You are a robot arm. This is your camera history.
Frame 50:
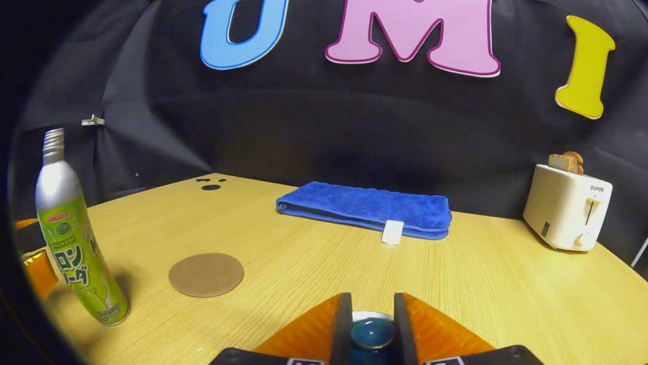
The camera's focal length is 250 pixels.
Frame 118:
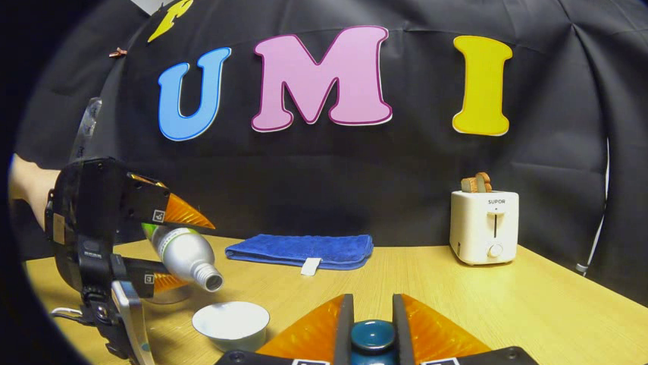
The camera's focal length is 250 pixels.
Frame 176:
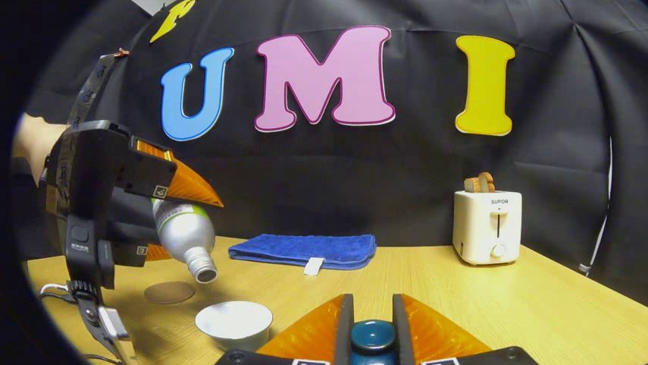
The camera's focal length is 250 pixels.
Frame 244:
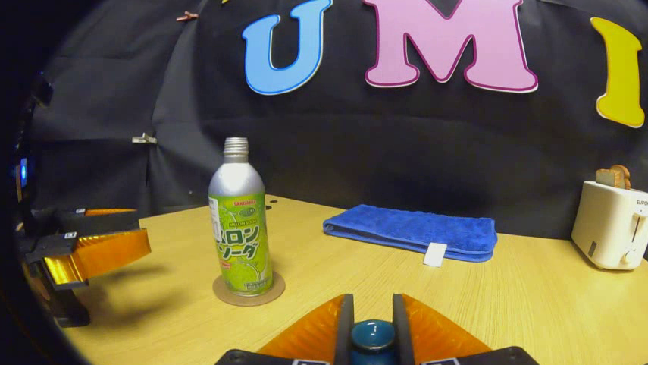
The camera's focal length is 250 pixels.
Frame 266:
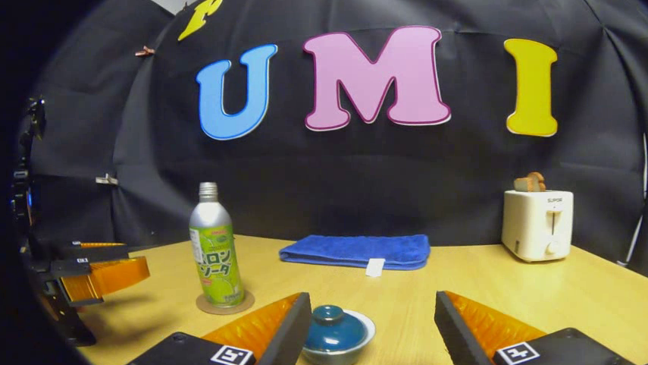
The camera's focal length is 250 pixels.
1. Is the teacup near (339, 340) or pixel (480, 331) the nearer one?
pixel (480, 331)
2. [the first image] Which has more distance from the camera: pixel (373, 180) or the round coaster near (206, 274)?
pixel (373, 180)
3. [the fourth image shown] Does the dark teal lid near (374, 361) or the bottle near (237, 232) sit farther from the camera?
bottle
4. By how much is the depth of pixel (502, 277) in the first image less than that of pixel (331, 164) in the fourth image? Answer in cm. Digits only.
41.4
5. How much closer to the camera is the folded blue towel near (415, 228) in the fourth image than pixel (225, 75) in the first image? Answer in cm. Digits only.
11.2
